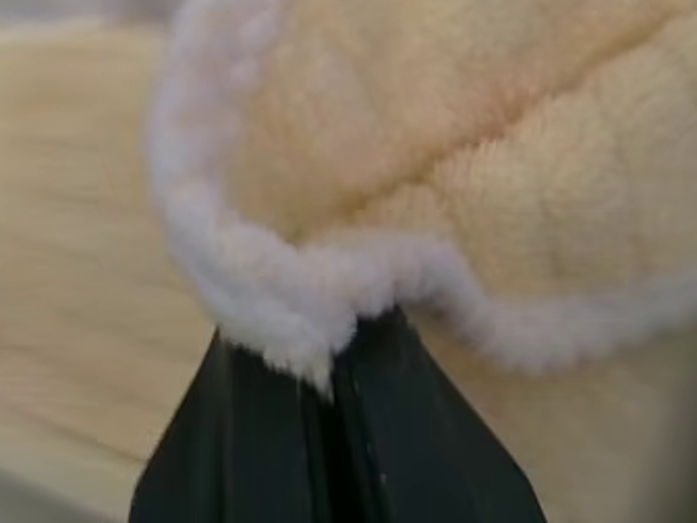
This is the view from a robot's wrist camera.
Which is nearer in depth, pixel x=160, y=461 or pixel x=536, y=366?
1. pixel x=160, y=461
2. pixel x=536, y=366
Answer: 1. pixel x=160, y=461
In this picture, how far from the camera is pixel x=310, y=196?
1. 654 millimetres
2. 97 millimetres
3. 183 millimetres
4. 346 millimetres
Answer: 2. 97 millimetres
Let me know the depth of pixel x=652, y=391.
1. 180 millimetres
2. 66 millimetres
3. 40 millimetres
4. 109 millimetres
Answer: 4. 109 millimetres
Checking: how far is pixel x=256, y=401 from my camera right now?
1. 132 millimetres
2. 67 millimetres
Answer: 2. 67 millimetres
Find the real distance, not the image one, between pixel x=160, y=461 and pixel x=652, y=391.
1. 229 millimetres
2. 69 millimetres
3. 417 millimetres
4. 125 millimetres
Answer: 2. 69 millimetres
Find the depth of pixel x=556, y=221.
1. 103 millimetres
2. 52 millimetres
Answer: 1. 103 millimetres
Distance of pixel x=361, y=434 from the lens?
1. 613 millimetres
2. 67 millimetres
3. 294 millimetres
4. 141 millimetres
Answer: 2. 67 millimetres
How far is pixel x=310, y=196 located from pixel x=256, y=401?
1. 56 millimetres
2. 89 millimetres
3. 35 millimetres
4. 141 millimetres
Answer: 3. 35 millimetres
